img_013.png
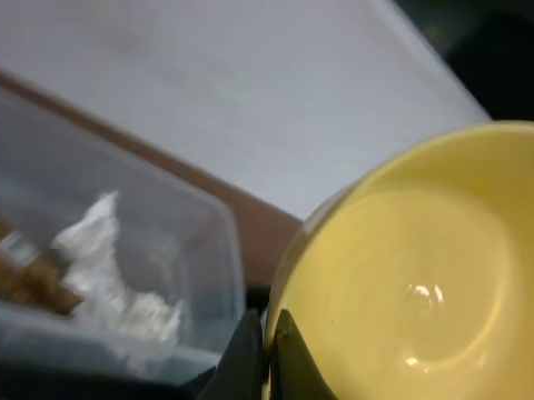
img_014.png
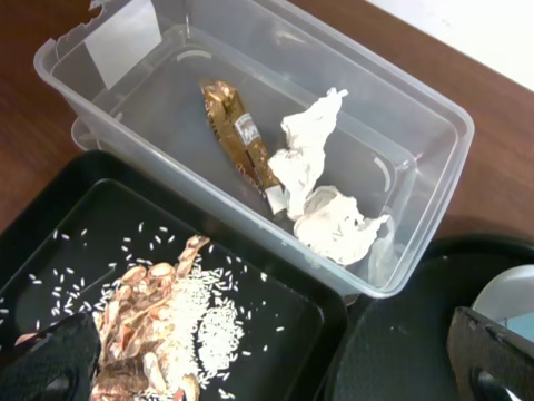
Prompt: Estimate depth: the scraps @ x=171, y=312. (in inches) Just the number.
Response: 12.1

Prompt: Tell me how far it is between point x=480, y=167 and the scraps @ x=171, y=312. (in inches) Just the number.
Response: 14.8

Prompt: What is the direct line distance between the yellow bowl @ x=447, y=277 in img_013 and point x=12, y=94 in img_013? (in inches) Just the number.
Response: 21.1

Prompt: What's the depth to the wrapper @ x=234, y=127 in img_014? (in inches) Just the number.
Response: 14.2

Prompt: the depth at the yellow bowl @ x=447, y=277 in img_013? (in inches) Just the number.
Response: 5.2

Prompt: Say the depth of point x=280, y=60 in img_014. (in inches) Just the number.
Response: 15.4

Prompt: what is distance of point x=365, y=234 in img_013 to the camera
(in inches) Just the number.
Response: 4.9

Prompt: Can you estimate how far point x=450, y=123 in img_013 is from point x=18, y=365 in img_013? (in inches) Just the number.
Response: 28.0

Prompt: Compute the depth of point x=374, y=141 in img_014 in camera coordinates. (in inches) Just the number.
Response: 15.6

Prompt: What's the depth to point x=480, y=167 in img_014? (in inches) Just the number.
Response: 16.4

